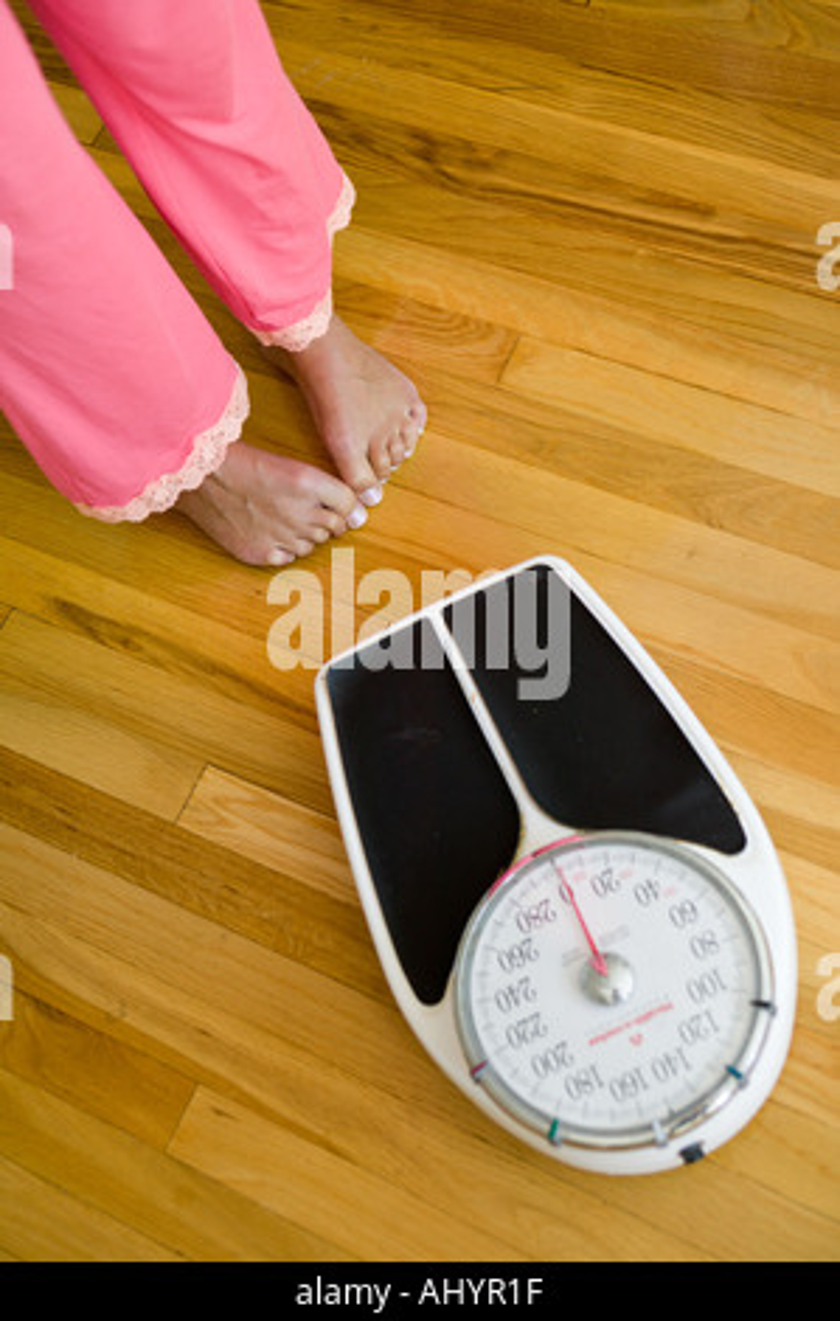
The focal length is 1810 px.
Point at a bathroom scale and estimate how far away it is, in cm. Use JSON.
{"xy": [563, 872], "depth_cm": 120.1}
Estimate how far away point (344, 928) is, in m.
1.342
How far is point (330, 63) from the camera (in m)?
1.659
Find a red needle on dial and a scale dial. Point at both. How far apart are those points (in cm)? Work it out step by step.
Red needle on dial: at (582, 923), depth ~ 118.1 cm
Scale dial: at (613, 990), depth ~ 115.4 cm
Offset across the image ~ 4.2 cm
Depth offset = 118.1 - 115.4 = 2.7 cm
Straight-line distance = sqrt(offset across the image**2 + depth offset**2) = sqrt(4.2**2 + 2.7**2) = 5.0 cm
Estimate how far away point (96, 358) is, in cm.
120.1
